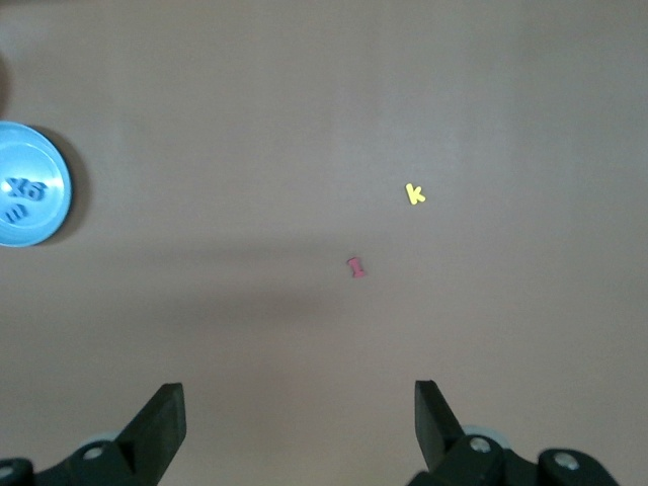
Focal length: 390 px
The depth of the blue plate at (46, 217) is 64.2 cm.
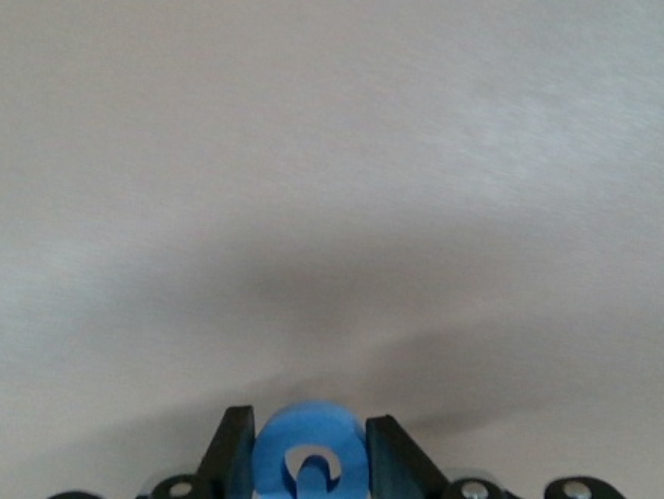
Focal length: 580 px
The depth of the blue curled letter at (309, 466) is 14.6 cm.
